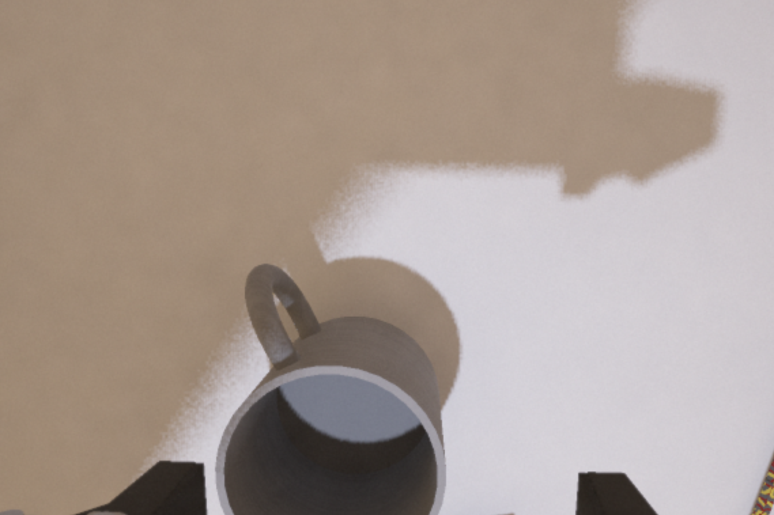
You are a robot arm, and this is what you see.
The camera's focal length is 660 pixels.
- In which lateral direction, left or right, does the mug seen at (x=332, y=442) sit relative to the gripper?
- Left
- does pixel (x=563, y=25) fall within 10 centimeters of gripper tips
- Nope
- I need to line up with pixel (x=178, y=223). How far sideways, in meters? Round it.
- 0.11 meters left
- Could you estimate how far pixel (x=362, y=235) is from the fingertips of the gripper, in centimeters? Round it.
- Roughly 19 centimeters
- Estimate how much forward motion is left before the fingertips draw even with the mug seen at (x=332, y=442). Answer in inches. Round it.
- Roughly 7 inches
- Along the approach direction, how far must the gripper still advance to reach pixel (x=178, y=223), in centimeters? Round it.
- Roughly 18 centimeters
